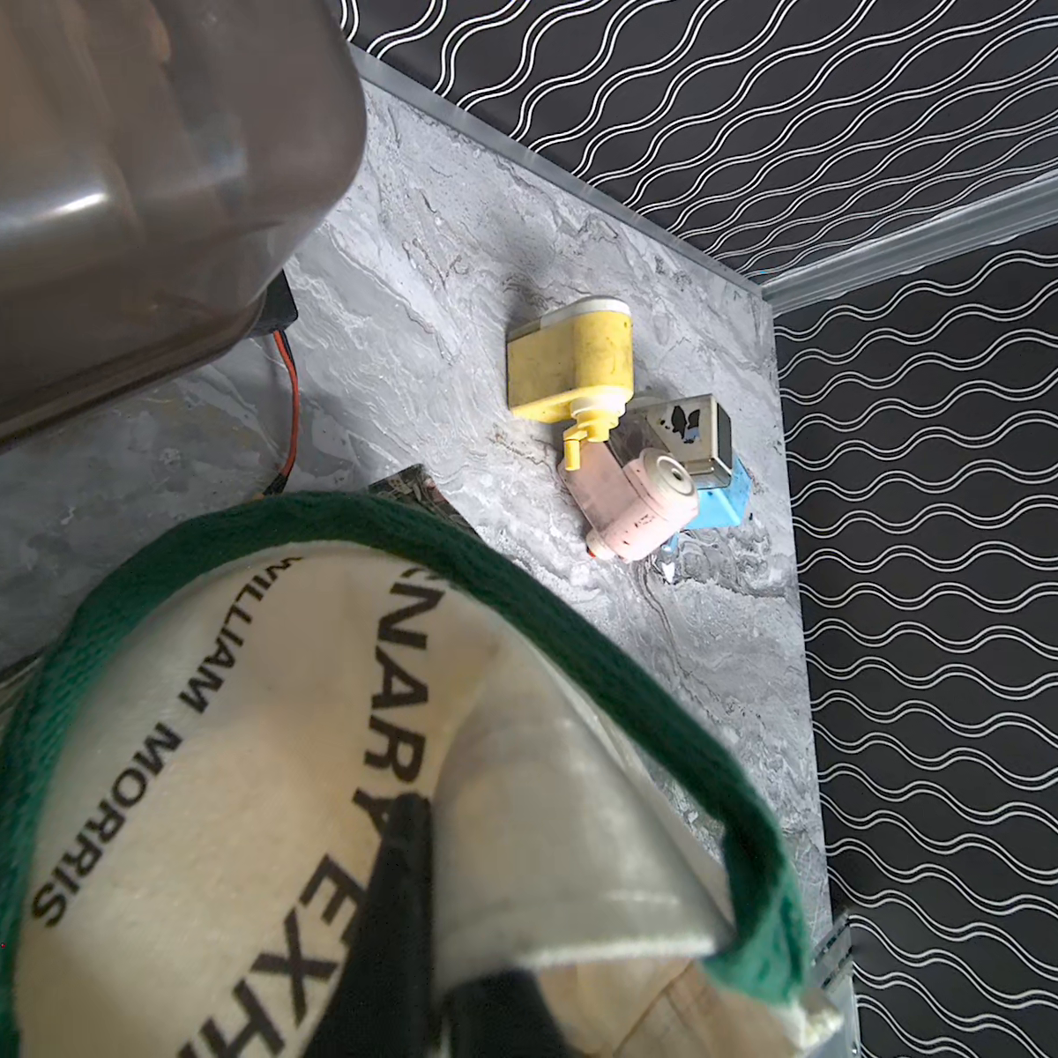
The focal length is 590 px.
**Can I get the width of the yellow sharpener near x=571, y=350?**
88 mm.

